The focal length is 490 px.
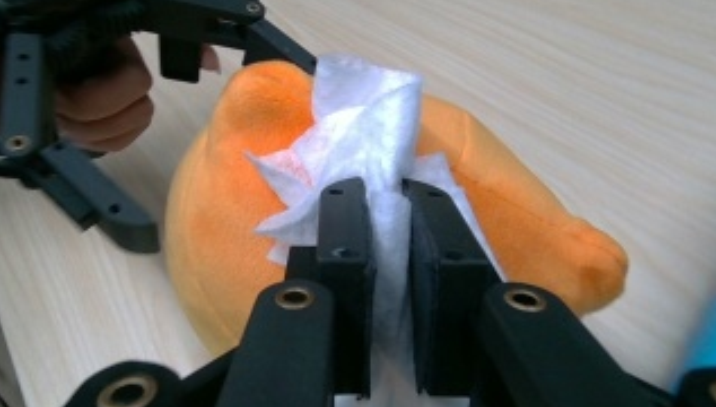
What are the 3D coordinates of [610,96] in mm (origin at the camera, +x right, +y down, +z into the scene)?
(152, -65, 302)

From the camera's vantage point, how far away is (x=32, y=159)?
141 mm

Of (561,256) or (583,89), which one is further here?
(583,89)

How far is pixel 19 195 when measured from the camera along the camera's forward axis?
0.957 feet

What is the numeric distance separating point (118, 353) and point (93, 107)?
11.0 cm

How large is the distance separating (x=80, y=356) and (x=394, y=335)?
7.58 inches

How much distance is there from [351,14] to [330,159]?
12.52 inches

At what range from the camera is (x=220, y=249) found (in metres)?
0.11

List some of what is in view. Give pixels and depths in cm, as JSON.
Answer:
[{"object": "crumpled white wipe", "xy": [367, 143], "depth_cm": 10.6}]

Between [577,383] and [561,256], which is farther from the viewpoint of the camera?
[561,256]

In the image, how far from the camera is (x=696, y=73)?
12.15 inches

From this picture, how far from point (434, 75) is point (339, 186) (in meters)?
0.26

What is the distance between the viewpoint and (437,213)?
0.09 metres

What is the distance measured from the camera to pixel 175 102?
0.34 meters

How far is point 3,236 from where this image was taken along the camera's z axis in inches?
10.65

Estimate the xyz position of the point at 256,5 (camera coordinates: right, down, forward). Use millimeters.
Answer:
(-42, -81, 195)

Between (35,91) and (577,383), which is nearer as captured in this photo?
(577,383)

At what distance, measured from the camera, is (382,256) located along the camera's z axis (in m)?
0.09
